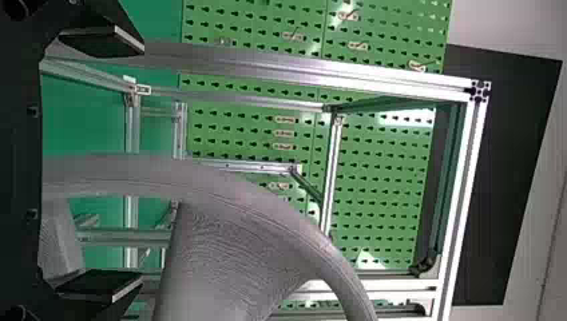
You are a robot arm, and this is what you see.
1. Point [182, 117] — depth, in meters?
0.992 m.
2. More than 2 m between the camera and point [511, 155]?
Nope.
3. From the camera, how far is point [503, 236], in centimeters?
139.7 cm.
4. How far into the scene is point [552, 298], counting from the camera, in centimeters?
151.7 cm.
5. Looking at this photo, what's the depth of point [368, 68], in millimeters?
239 mm.
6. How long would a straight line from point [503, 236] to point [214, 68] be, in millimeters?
1687 mm.
